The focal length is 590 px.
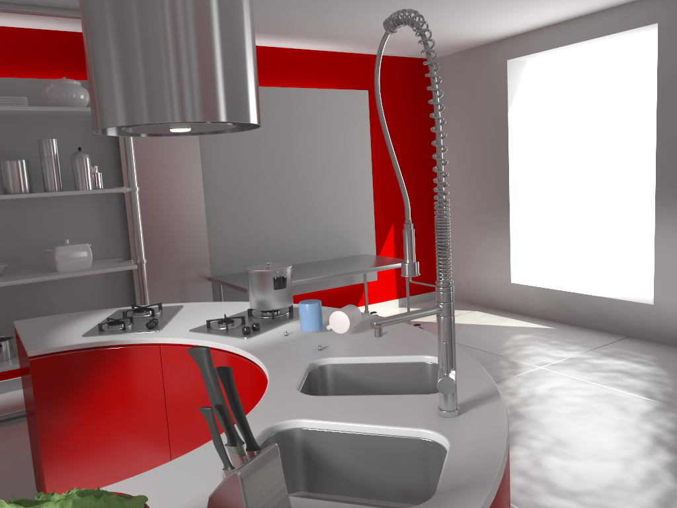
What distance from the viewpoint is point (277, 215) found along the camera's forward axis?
5060mm

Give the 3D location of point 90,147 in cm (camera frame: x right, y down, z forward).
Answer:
(-178, -76, 420)

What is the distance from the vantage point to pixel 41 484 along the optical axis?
235 centimetres

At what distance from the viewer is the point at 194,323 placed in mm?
2356

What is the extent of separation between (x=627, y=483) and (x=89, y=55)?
2838 mm

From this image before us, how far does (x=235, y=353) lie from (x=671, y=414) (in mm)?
2627

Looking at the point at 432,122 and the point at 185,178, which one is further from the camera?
the point at 432,122

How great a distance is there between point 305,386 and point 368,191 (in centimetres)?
401

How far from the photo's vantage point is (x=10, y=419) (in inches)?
149

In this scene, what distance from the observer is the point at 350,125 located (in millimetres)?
5391

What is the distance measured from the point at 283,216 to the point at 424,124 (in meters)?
2.10

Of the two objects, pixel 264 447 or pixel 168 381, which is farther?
pixel 168 381

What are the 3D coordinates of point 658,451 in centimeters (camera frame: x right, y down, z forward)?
(158, 97, 289)

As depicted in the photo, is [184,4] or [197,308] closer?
[184,4]

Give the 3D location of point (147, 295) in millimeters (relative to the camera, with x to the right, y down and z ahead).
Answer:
(-1358, 294, 4173)

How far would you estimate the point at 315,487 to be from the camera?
138cm

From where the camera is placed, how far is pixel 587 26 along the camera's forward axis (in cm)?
474

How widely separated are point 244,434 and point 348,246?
4.65 m

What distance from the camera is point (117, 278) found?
4.38 meters

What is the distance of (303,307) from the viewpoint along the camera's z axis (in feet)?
6.73

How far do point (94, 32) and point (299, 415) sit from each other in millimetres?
1533

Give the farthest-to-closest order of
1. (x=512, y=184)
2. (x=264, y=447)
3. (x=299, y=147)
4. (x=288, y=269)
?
(x=512, y=184) → (x=299, y=147) → (x=288, y=269) → (x=264, y=447)

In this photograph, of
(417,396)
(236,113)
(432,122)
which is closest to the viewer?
(417,396)
